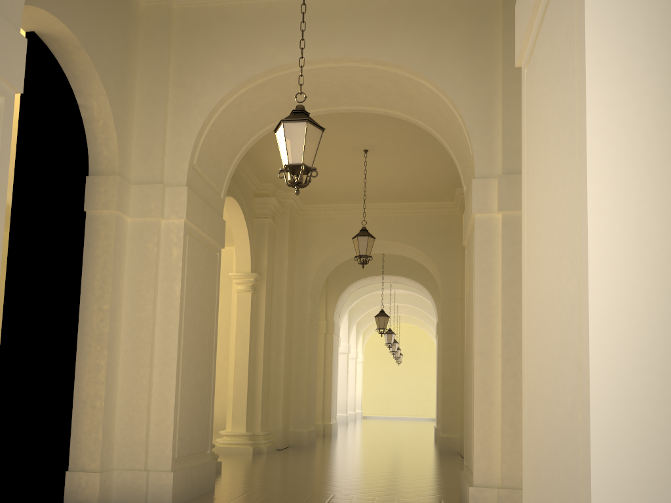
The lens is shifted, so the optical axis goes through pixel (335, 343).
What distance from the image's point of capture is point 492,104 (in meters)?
6.86

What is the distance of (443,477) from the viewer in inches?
404

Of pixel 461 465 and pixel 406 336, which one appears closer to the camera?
pixel 461 465

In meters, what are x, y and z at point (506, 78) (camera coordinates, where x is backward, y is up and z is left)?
(-6.77, 3.12, -2.01)

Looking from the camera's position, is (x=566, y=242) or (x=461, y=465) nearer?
(x=566, y=242)

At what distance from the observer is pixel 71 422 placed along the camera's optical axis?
22.3ft

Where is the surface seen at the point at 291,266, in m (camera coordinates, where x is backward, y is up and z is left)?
(-15.36, 2.04, 1.17)

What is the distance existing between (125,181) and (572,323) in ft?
20.5

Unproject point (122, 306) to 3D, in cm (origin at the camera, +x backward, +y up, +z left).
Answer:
(-718, 45, 266)

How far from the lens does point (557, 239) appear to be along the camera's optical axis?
2.67 m

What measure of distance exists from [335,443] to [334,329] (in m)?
4.64

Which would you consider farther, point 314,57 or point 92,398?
point 314,57

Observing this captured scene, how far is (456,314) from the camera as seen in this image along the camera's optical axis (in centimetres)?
1507

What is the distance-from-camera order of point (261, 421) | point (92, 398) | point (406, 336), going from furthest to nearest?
point (406, 336), point (261, 421), point (92, 398)

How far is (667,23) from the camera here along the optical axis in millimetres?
2224

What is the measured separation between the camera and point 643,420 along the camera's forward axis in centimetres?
210

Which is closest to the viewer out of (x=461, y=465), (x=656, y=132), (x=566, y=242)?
(x=656, y=132)

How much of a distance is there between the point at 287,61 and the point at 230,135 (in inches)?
53.9

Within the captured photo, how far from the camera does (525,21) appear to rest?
133 inches

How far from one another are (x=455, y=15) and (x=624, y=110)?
574 centimetres

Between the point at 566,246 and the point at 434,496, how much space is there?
6.33 meters

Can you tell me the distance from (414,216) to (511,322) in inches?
376

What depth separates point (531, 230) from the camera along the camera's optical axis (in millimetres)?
3298
